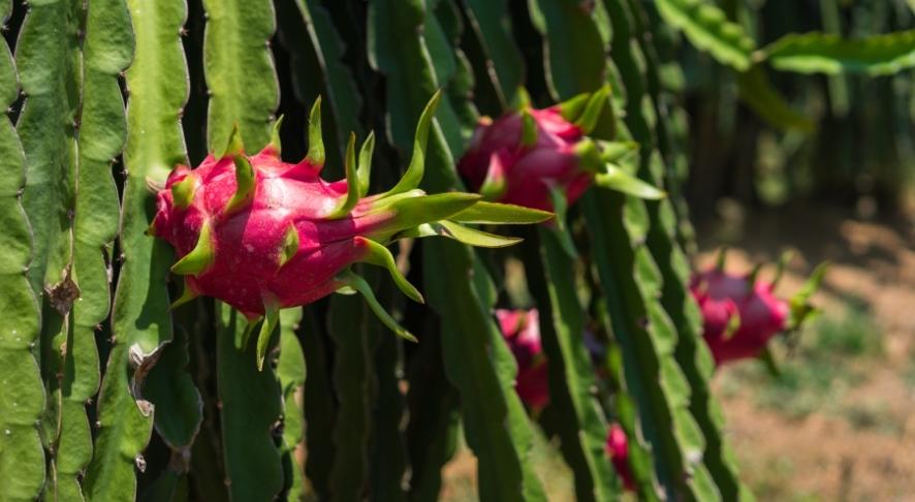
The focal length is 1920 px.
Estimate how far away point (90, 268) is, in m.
0.811
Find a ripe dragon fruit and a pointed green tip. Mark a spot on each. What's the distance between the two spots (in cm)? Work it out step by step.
Ripe dragon fruit: pixel (305, 224), depth ≈ 79.3 cm
Pointed green tip: pixel (418, 149), depth ≈ 80.4 cm
Gap across the image ≈ 5.6 cm
Depth gap = 80.4 - 79.3 = 1.1 cm
Straight-line distance = √(gap across the image² + depth gap²) = √(5.6² + 1.1²) = 5.7 cm
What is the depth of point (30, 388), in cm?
76.7
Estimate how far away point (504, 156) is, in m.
0.965
